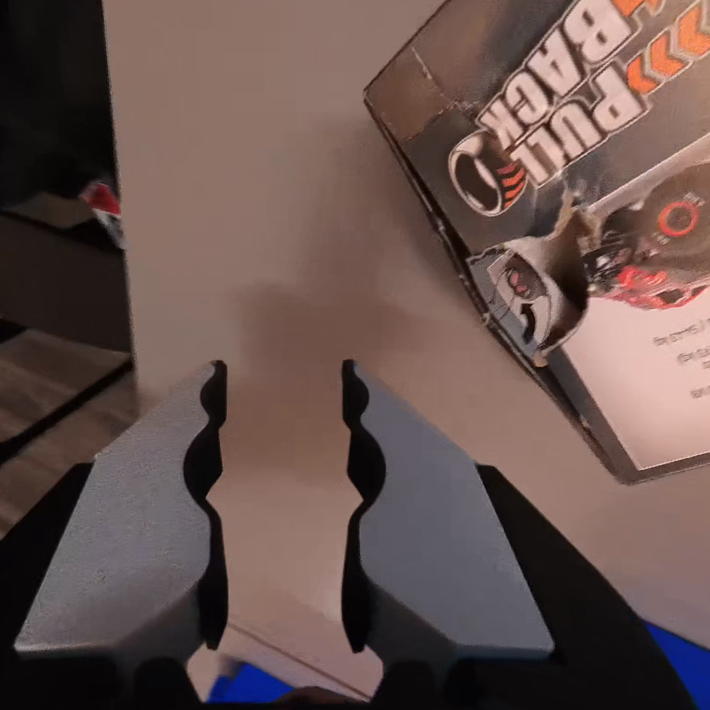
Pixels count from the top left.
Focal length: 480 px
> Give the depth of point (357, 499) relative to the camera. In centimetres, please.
Roughly 32.4cm.
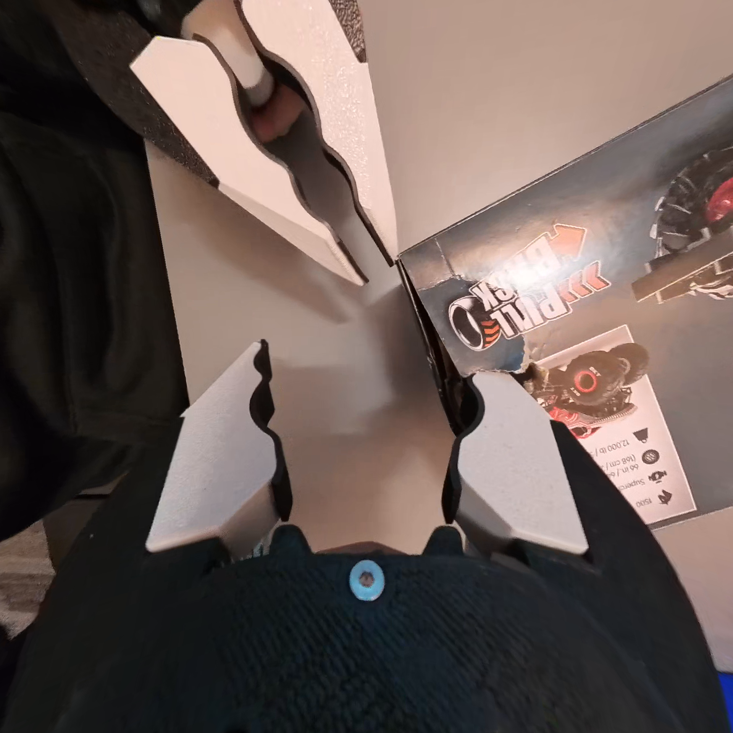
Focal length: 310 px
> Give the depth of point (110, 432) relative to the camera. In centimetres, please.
Roughly 24.3cm.
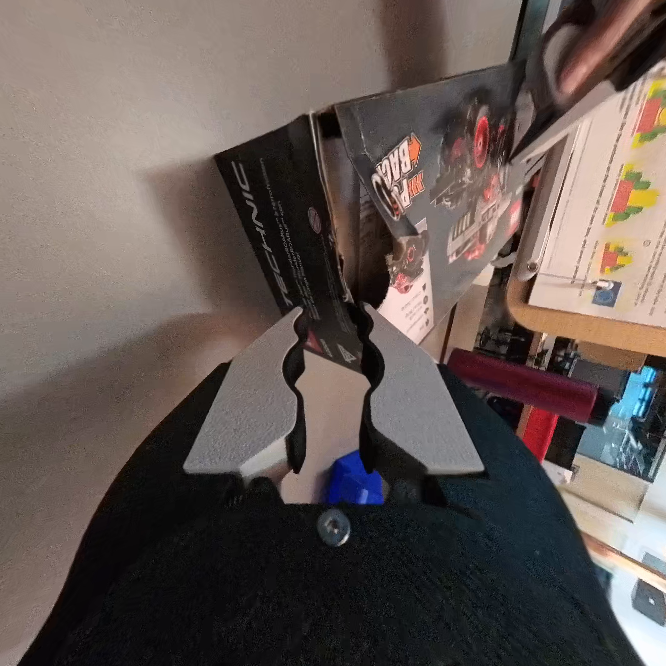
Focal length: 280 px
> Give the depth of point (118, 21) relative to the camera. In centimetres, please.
Roughly 11.8cm.
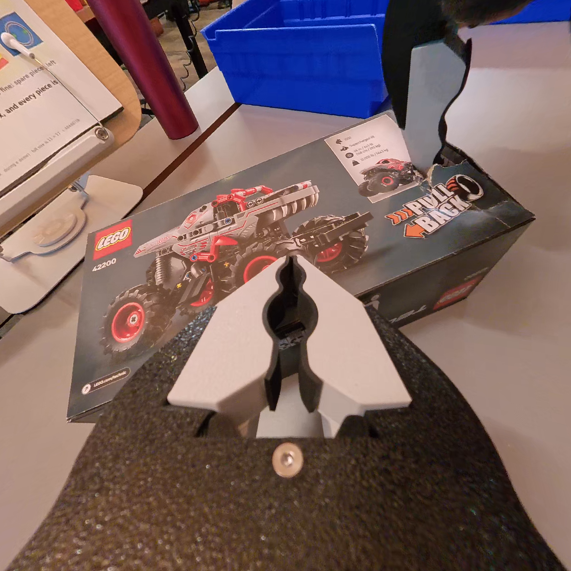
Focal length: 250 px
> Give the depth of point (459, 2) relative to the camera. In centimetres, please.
Roughly 6.0cm.
